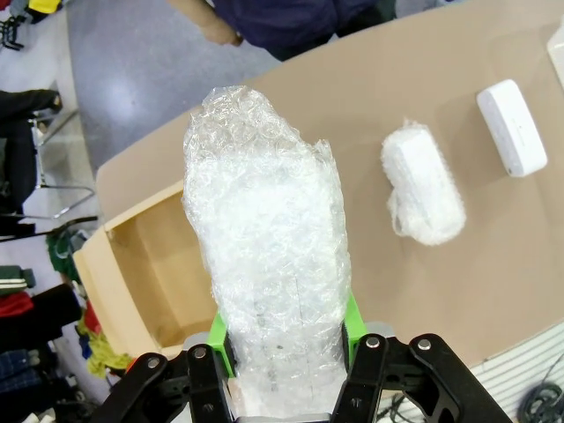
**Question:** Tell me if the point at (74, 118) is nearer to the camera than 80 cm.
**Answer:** nope

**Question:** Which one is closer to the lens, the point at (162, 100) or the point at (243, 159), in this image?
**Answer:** the point at (243, 159)

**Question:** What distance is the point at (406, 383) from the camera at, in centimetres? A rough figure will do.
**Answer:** 10 cm

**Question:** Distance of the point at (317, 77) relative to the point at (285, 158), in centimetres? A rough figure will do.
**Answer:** 41 cm

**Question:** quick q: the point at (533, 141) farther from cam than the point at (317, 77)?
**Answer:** nope

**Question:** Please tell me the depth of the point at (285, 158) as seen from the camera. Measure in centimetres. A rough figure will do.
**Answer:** 10 cm

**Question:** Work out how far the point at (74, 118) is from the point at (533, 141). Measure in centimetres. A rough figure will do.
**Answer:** 218 cm

